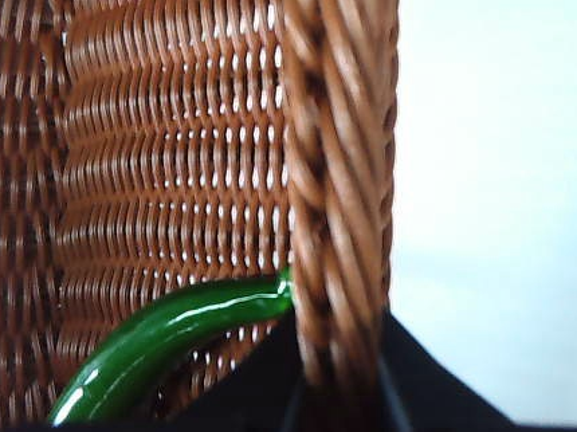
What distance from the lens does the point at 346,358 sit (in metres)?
0.097

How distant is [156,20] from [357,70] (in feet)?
0.507

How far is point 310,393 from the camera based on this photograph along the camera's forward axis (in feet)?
0.309

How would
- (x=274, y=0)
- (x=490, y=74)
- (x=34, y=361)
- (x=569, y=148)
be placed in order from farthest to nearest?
(x=490, y=74), (x=569, y=148), (x=34, y=361), (x=274, y=0)

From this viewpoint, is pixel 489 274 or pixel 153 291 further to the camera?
pixel 489 274

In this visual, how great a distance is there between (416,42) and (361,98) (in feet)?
0.900

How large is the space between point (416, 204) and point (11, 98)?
0.635 ft

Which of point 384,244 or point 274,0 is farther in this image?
point 274,0

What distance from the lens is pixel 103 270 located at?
0.237 m

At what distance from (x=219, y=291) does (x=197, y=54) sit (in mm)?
97

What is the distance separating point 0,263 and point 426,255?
0.625ft

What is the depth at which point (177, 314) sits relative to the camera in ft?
0.493

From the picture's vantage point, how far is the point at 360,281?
0.306ft

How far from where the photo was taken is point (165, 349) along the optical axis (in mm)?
152

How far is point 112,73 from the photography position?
238 millimetres

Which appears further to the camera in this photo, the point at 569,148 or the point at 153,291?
the point at 569,148

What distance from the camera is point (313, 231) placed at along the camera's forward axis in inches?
3.60

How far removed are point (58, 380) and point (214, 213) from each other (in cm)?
10.3

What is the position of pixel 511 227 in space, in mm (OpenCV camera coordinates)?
(107, 6, 282)

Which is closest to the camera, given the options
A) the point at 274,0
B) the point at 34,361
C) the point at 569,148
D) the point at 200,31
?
the point at 274,0

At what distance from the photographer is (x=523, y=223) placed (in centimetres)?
27.9

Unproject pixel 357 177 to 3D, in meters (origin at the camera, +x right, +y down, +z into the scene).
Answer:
(0.010, -0.006, 0.090)

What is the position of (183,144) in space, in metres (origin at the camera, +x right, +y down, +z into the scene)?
(-0.037, -0.025, 0.215)
